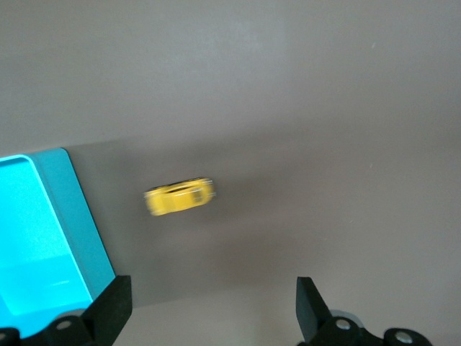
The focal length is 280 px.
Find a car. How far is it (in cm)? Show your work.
Position in the image: (181, 197)
Edges: (177, 183), (183, 210)
Apparent size = sqrt((183 - 177)**2 + (210 - 183)**2) = 28 px
True size ~ 4.6 cm
Depth = focal length * true size / apparent size = 280 * 4.6 / 28 = 46.0 cm
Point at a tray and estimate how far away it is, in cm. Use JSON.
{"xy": [68, 209], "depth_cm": 44.1}
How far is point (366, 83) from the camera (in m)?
0.450
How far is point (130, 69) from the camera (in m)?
0.426
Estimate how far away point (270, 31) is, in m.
0.419
